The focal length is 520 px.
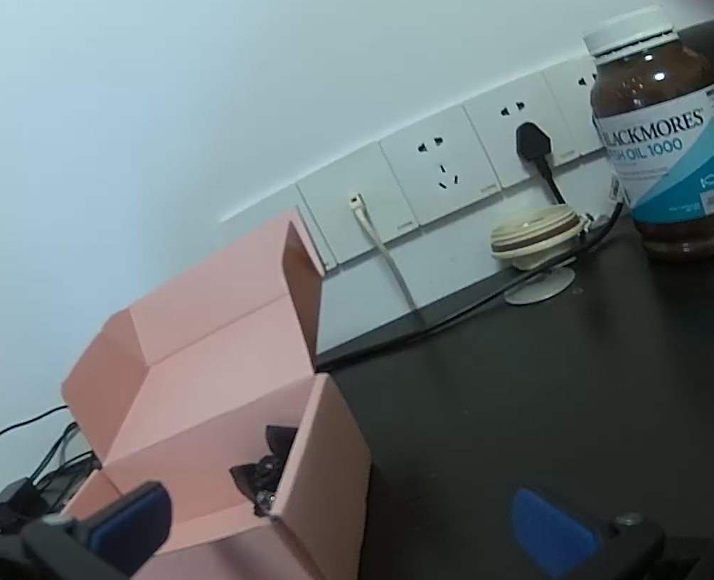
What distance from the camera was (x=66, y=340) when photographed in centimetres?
55.1

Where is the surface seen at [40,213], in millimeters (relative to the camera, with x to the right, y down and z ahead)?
(-355, -98, 519)

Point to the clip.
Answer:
(269, 468)

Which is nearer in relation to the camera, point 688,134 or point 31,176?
point 688,134

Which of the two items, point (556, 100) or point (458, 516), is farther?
point (556, 100)

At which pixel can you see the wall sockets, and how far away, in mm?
[443,169], 473 mm

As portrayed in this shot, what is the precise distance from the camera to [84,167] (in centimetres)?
50.4

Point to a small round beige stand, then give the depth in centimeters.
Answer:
[539, 237], 41.0 centimeters

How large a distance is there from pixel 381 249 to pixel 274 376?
0.756ft

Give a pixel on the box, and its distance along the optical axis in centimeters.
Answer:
(222, 447), 28.4 centimeters

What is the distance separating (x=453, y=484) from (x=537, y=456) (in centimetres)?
4.1

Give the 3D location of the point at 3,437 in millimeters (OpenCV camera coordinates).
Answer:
(-492, 190, 594)

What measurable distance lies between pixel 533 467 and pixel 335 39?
0.41 metres

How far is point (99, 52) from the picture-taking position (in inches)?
18.67

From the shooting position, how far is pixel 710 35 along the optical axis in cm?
28.3

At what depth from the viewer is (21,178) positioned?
0.51m

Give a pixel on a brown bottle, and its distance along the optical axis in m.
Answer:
(678, 141), 0.272 m

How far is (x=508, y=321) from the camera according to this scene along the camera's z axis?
0.37 m

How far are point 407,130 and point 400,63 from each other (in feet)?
0.22

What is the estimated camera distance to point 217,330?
0.38 metres

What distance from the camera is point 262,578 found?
16.2 centimetres

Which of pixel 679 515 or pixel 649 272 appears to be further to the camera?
pixel 649 272
